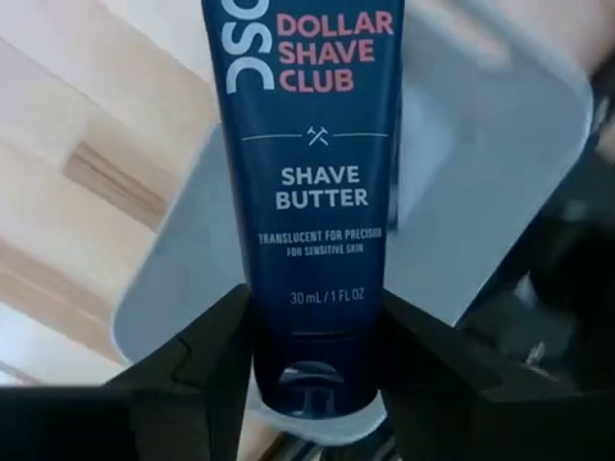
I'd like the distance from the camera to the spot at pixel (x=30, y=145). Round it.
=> Looks like 0.21 m.
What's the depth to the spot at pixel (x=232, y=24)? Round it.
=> Somewhere near 0.07 m.
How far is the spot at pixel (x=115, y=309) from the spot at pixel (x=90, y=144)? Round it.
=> Close to 0.10 m.
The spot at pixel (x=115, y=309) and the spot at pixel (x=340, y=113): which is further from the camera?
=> The spot at pixel (x=115, y=309) is the farther one.
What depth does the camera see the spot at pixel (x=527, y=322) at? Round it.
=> 0.23 m.
